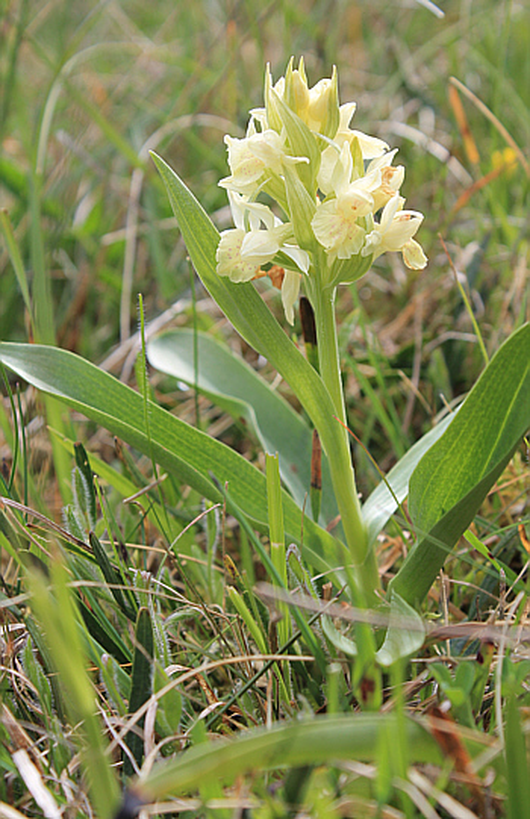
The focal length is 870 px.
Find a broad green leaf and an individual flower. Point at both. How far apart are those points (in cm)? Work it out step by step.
Broad green leaf: at (267, 345), depth ≈ 21.9 cm
Individual flower: at (259, 249), depth ≈ 20.9 cm
Difference across the image ≈ 2.3 cm
Depth difference = 21.9 - 20.9 = 1.0 cm
Total distance = √(difference across the image² + depth difference²) = √(2.3² + 1.0²) = 2.5 cm
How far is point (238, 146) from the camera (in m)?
0.211
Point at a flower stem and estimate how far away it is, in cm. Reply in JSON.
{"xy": [344, 448], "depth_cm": 22.5}
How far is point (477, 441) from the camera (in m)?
0.210
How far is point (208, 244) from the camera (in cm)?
22.3
